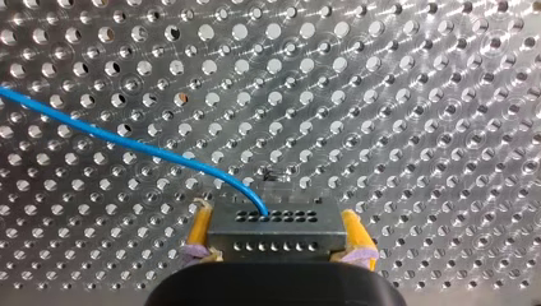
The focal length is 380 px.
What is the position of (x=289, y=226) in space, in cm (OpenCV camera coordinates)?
(0.5, 2.0, 12.4)

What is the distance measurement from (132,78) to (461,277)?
0.28m

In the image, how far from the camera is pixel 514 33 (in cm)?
22.5

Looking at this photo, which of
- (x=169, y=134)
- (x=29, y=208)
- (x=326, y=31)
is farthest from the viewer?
(x=29, y=208)

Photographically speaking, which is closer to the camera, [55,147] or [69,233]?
[55,147]

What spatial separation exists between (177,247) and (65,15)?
17.2cm

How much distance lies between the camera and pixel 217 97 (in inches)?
9.63

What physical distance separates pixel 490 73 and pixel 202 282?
22.5 cm

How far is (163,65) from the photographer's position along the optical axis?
237mm

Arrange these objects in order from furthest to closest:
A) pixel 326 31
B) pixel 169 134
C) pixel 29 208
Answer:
pixel 29 208 > pixel 169 134 > pixel 326 31

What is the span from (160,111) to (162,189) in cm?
5.7

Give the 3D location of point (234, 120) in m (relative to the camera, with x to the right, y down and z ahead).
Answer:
(-0.025, -0.028, 0.250)

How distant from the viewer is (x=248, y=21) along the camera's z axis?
0.741ft

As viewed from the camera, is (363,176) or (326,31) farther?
(363,176)

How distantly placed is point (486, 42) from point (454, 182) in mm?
93

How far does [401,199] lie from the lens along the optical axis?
0.27 metres

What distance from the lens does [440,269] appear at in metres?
0.29

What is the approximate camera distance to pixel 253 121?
250 millimetres

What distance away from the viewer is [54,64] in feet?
0.78

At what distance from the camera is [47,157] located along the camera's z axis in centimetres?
26.5

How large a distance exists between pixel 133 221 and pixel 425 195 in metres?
0.21

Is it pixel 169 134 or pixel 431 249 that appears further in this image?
pixel 431 249

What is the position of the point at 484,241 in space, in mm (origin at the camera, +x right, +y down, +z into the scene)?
(156, 57, 285)
